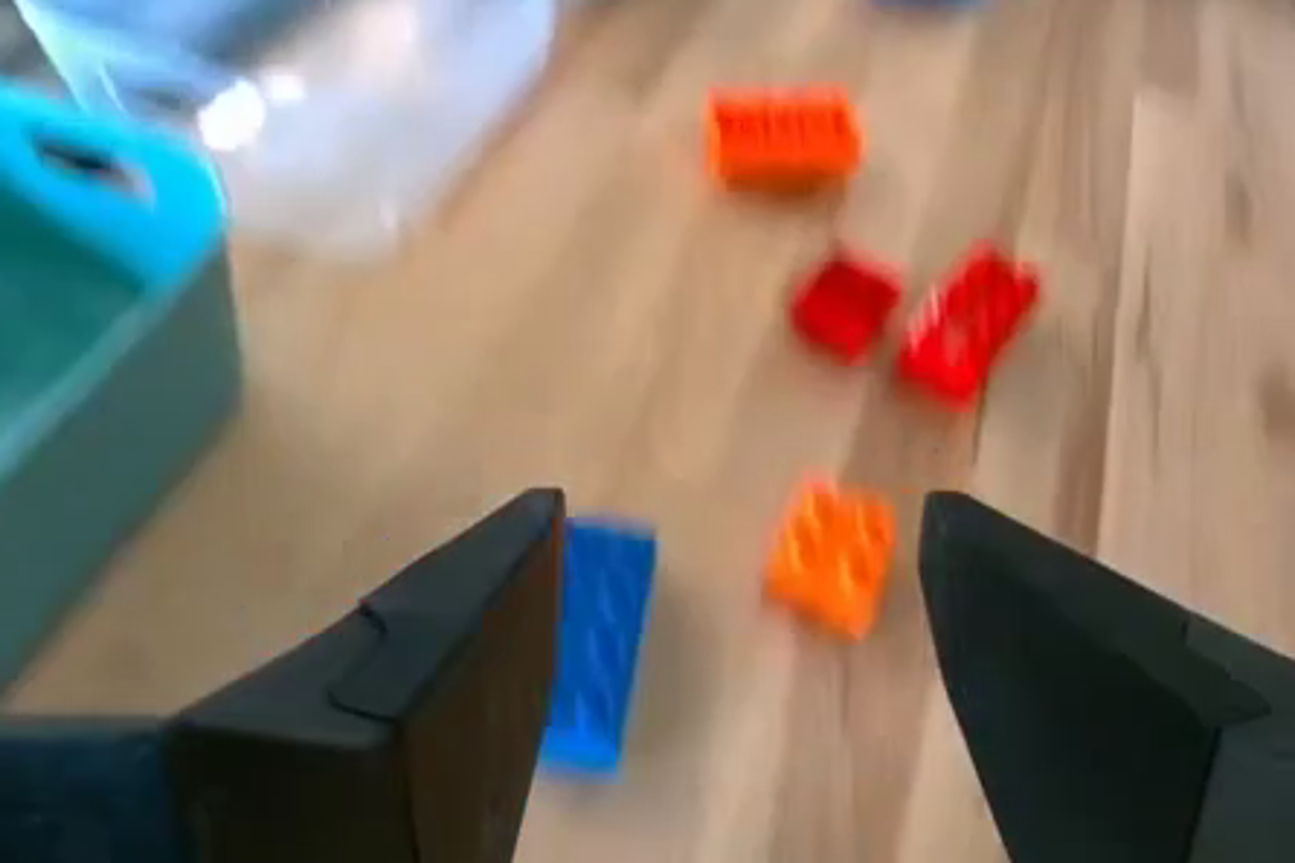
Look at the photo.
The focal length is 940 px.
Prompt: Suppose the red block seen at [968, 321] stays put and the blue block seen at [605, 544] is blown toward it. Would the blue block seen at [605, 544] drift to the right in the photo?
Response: yes

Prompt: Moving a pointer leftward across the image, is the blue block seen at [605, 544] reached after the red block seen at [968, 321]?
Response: yes

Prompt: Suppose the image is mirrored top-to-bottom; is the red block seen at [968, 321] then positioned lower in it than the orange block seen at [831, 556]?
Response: yes

